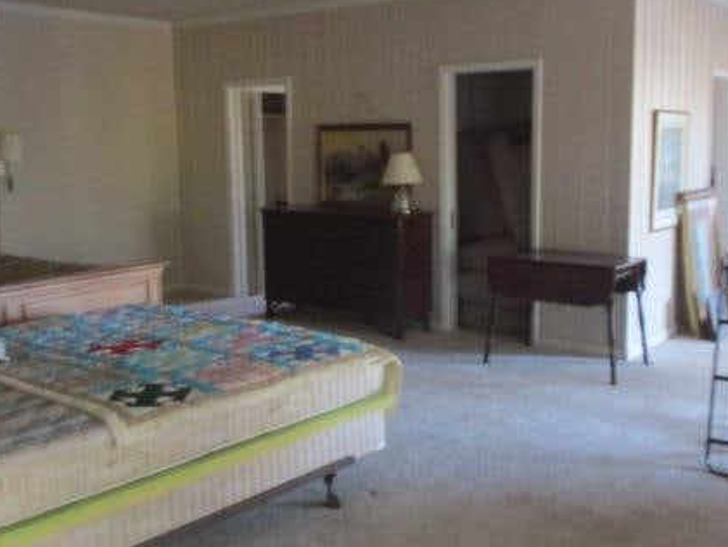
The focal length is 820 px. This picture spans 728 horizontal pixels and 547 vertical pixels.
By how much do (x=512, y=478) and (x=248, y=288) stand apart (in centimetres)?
453

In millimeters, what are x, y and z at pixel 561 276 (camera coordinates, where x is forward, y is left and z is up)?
(4907, -1187, -15)

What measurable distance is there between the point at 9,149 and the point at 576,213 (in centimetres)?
412

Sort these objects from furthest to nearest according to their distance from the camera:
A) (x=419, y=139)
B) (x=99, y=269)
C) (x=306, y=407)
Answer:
(x=419, y=139) > (x=99, y=269) > (x=306, y=407)

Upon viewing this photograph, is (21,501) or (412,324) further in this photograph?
(412,324)

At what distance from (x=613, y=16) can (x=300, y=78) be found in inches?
103

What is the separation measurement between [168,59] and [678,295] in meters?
4.85

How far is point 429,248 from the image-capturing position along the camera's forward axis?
19.4 ft

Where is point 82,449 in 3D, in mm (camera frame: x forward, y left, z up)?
(2421, 806, -502)

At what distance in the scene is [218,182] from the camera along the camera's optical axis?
7409 mm

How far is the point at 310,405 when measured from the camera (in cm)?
305

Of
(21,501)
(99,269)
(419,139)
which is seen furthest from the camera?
(419,139)

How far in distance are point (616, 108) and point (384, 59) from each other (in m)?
1.83

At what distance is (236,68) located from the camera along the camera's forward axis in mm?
7073

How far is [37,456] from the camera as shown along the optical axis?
2328 millimetres

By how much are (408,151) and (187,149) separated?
2.52 m

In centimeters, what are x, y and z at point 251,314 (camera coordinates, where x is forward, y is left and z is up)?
(671, 90, -33)

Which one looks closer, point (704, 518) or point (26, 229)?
point (704, 518)

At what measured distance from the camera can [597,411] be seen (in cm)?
426

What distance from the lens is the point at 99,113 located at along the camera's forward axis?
7.00 m

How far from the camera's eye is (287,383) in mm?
2951

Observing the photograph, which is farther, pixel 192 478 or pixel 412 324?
pixel 412 324

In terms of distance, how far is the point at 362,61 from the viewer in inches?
244
